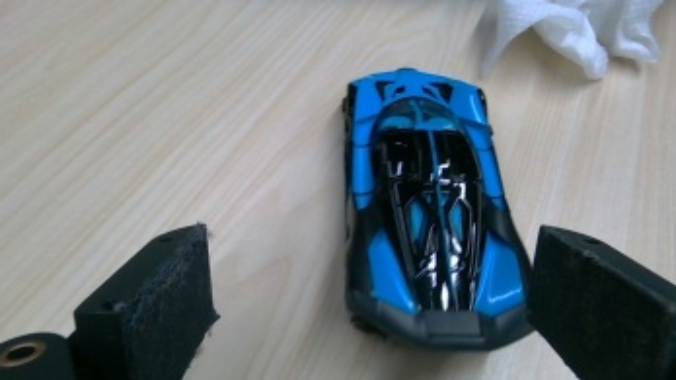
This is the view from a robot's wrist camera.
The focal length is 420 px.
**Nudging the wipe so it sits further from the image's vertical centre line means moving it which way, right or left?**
right

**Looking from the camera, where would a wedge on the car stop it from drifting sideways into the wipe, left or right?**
right

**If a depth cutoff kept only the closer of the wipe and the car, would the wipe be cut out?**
yes

